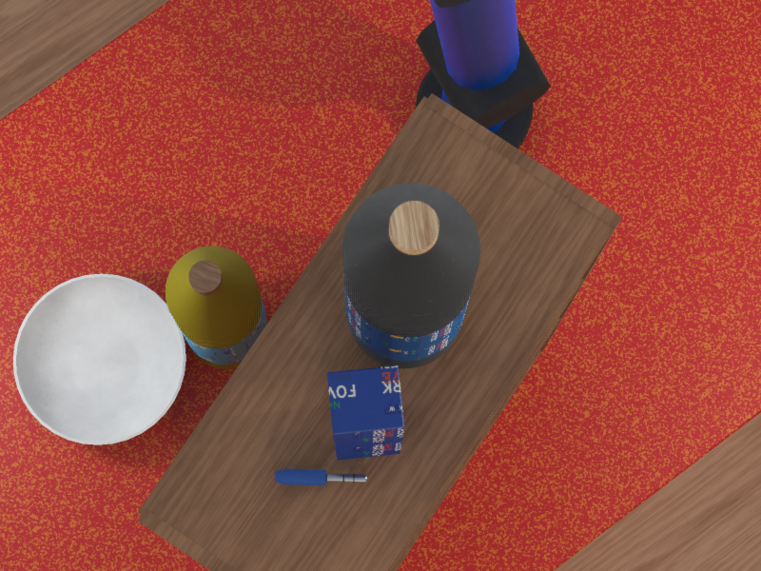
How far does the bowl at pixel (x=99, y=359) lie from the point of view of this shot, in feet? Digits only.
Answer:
7.1
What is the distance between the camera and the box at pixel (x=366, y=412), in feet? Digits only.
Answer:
4.4
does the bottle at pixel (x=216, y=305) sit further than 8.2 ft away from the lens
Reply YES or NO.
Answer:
NO
